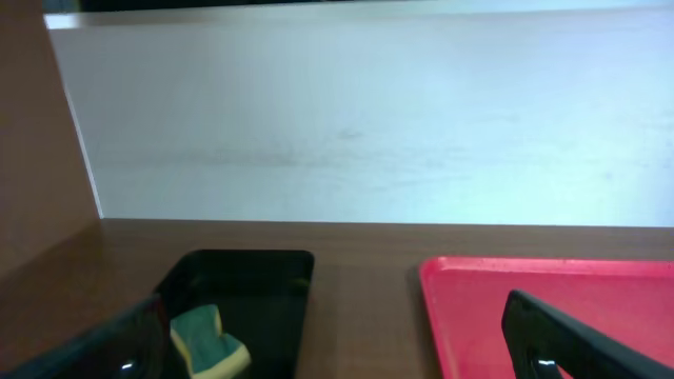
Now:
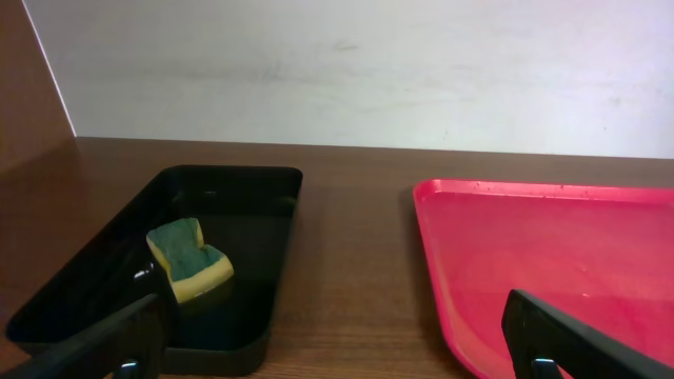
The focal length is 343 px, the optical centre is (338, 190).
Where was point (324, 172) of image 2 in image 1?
[335, 250]
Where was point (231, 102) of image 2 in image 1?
[246, 184]
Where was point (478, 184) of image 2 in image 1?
[483, 261]
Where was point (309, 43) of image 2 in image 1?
[318, 132]
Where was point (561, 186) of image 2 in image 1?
[564, 261]
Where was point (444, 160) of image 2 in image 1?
[449, 234]
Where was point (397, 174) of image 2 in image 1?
[404, 250]
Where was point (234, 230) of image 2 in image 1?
[250, 314]
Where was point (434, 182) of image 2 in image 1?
[440, 260]
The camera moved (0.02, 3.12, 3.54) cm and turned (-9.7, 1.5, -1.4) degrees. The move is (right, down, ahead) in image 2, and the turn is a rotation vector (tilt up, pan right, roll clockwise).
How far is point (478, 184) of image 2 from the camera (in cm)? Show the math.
In image 1: (483, 261)
Lens distortion: small
Corrected for the turn = (483, 261) rotated by (9.7, -1.5, 1.4) degrees = (469, 205)
Parallax in y = 205 − 184 = 21 px
Pixels from centre = 205 − 190 = 15 px
Depth = (focal length × move down − pixels from centre × move ahead) / parallax = (343 × 3.12 − 15 × 3.54) / 21 = (1070.16 − 53.1) / 21 = 1017.06 / 21 = 48.4 cm
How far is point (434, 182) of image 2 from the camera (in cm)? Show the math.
In image 1: (440, 260)
Lens distortion: small
Corrected for the turn = (440, 260) rotated by (9.7, -1.5, 1.4) degrees = (427, 203)
Parallax in y = 203 − 182 = 21 px
Pixels from centre = 203 − 190 = 13 px
Depth = (focal length × move down − pixels from centre × move ahead) / parallax = (343 × 3.12 − 13 × 3.54) / 21 = (1070.16 − 46.02) / 21 = 1024.14 / 21 = 48.8 cm
